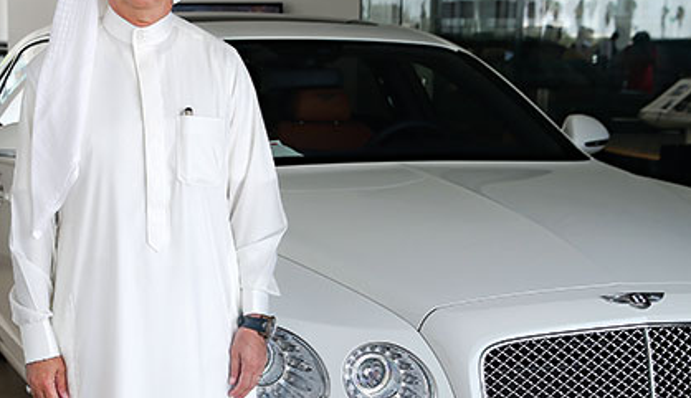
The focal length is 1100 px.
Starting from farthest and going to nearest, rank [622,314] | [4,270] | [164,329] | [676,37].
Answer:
[676,37], [4,270], [622,314], [164,329]

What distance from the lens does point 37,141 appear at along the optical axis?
6.24 feet

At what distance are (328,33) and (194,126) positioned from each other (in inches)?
72.7

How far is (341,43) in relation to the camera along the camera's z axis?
12.1 ft

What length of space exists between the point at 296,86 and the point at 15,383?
185 cm

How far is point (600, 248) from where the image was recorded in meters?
2.59

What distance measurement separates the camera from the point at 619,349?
7.57ft

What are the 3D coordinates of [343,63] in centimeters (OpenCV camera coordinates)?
(-1, -45, 366)

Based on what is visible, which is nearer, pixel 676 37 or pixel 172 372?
pixel 172 372

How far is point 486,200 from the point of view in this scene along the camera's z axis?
116 inches

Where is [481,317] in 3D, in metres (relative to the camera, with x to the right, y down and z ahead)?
(0.28, 0.24, 2.26)

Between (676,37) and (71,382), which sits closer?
(71,382)

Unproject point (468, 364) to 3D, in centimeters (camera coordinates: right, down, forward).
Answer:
(25, 33, 222)

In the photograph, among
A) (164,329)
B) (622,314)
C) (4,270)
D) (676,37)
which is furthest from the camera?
(676,37)

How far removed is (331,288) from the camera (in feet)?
7.90

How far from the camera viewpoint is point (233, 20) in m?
3.76

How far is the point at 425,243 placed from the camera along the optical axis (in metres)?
2.60

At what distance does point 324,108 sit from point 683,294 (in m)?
1.49

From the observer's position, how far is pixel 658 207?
10.0ft

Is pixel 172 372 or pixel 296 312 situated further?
pixel 296 312

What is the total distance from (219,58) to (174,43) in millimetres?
87

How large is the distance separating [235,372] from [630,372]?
850mm

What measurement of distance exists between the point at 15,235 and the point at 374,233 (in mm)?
978
